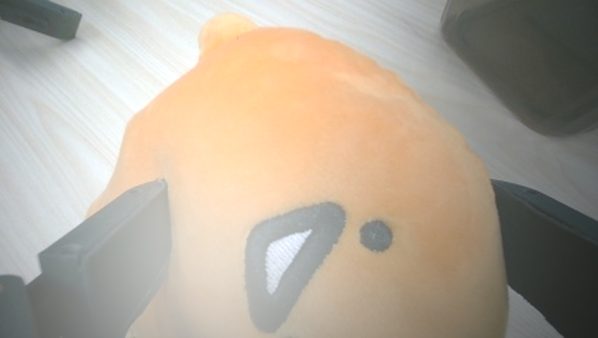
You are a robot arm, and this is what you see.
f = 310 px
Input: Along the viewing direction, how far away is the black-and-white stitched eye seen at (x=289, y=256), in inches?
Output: 2.7
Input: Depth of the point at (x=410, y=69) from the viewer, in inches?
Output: 8.5
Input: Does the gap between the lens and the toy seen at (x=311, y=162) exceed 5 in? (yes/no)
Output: No
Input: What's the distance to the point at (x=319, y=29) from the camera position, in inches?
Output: 9.2
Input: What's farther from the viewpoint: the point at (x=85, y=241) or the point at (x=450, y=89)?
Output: point at (x=450, y=89)
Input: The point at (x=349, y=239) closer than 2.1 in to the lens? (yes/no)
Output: No
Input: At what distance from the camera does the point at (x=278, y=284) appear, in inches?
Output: 2.6
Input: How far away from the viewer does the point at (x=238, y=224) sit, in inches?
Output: 2.8
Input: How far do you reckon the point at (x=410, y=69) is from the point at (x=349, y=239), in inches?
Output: 7.3
